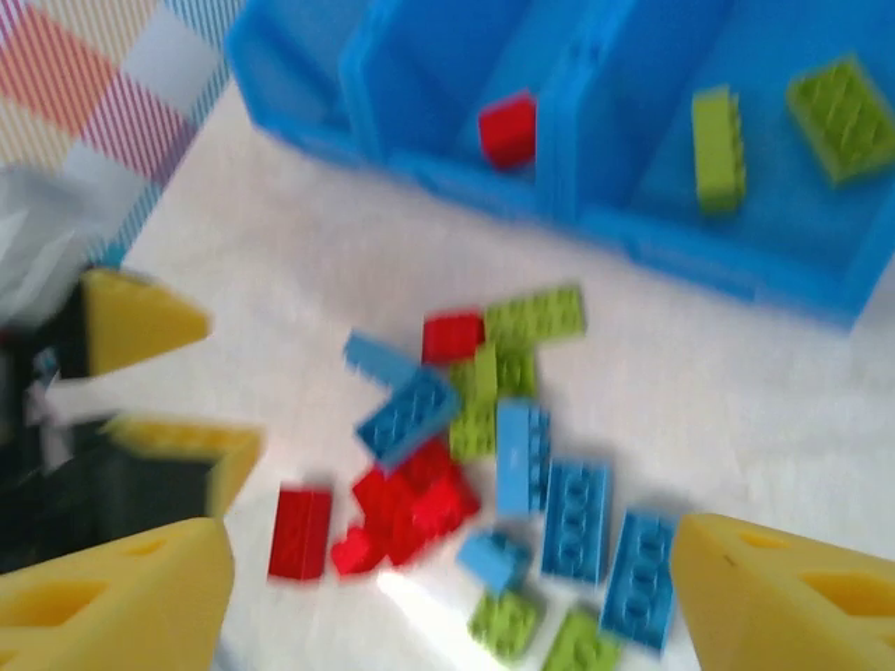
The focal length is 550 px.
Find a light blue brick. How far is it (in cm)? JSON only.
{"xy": [579, 492], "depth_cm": 30.0}
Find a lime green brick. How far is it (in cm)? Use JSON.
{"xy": [843, 115], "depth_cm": 28.7}
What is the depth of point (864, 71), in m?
0.308
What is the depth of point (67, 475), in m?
0.174
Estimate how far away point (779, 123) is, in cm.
32.1
